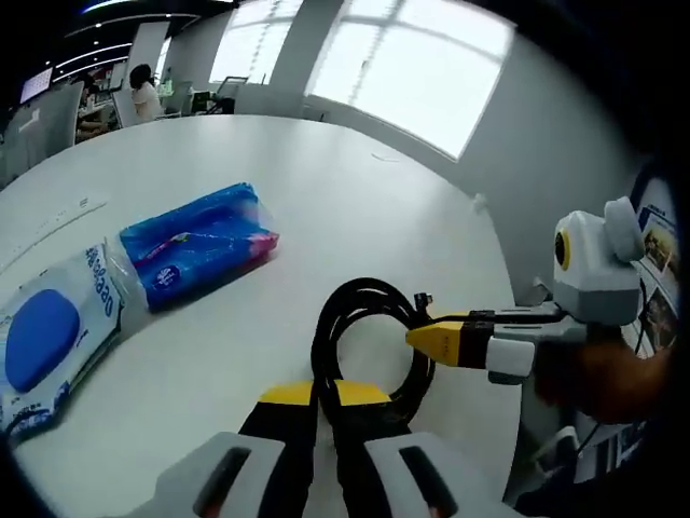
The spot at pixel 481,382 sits 17.6 cm from the camera.
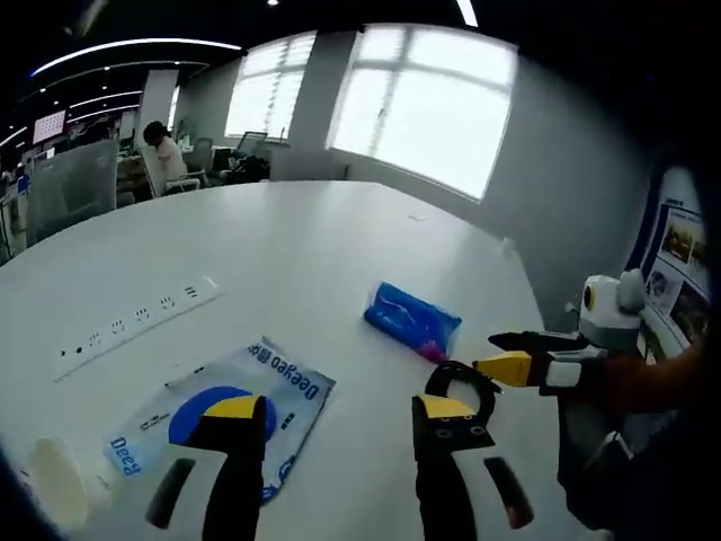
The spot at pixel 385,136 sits 201.7 cm from the camera.
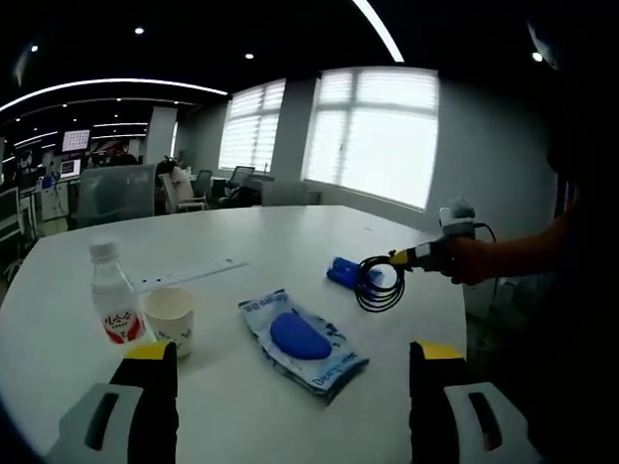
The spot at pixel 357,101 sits 215.4 cm from the camera.
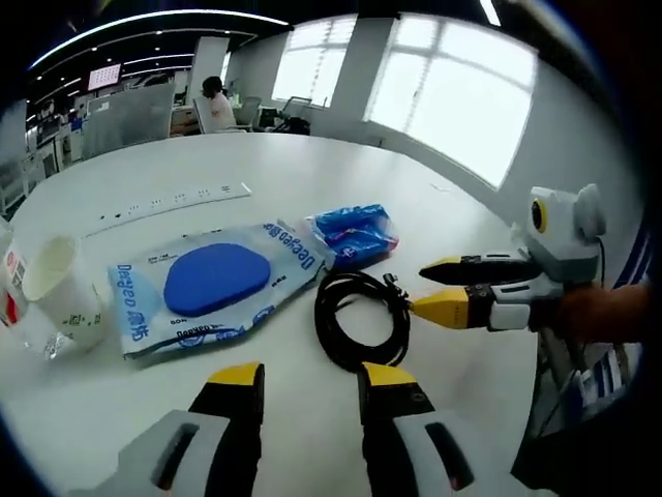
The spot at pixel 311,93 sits 270.3 cm from the camera.
